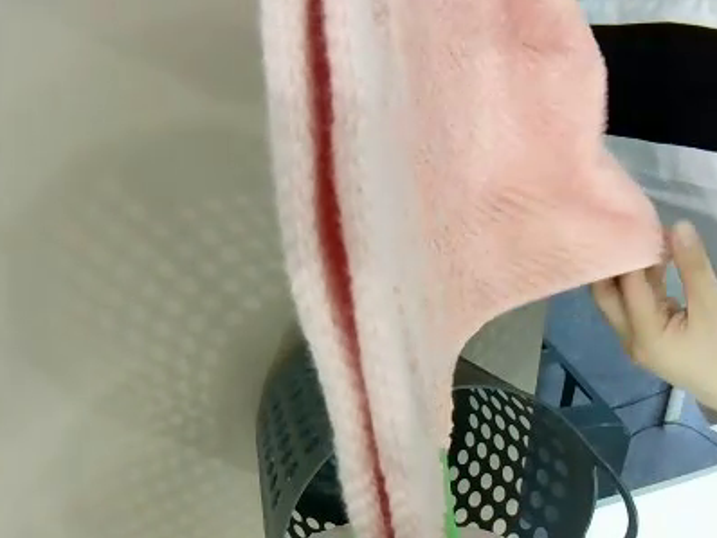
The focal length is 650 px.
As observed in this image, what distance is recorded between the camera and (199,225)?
0.513m

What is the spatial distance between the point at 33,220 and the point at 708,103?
1.717 ft

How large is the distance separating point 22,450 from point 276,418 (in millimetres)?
246

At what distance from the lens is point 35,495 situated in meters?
0.532

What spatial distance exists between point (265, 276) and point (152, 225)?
104 millimetres

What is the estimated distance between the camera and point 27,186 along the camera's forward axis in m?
0.464

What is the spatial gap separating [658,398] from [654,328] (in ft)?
5.764

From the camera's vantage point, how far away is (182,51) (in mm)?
472

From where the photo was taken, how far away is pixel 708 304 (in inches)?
14.91

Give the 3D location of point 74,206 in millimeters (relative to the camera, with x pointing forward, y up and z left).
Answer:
(479, 52, 223)

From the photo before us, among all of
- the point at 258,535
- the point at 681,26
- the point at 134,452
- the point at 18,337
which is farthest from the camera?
the point at 258,535

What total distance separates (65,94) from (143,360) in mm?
229

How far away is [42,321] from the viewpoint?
0.496 meters

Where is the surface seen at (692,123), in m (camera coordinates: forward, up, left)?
(0.442, 0.115, -0.251)

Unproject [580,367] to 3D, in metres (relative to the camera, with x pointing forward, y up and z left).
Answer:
(1.769, -0.277, -0.635)

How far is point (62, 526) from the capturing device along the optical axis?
548mm

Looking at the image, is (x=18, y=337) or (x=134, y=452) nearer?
(x=18, y=337)

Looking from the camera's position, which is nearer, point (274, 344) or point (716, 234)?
point (716, 234)

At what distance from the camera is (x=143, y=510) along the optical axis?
56.9 cm

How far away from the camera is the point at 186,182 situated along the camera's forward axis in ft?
1.644

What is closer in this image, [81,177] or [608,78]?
[81,177]

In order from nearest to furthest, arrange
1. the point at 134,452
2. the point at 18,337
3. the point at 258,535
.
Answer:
the point at 18,337 → the point at 134,452 → the point at 258,535

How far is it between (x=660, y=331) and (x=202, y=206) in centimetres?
35.3
